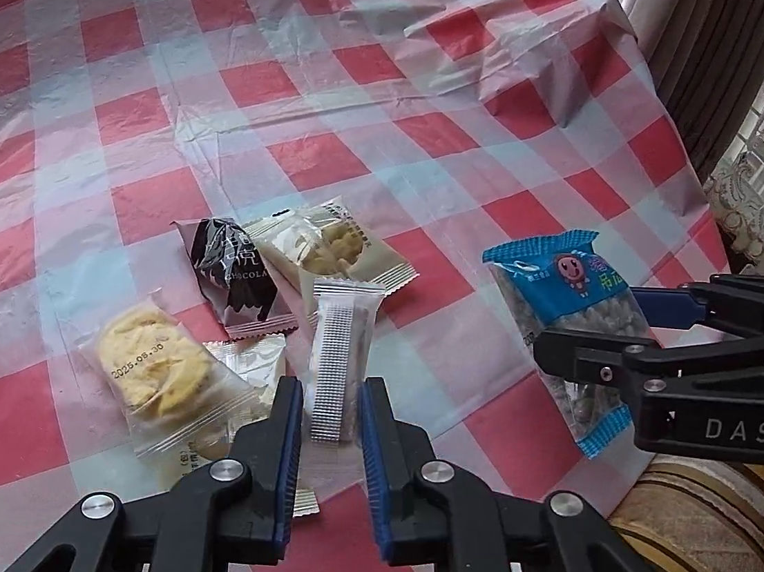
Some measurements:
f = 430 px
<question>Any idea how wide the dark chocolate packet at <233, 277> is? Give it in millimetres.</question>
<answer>About 34 mm across.</answer>
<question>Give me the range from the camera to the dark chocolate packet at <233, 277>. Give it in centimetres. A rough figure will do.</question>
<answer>I'd say 19 cm.</answer>
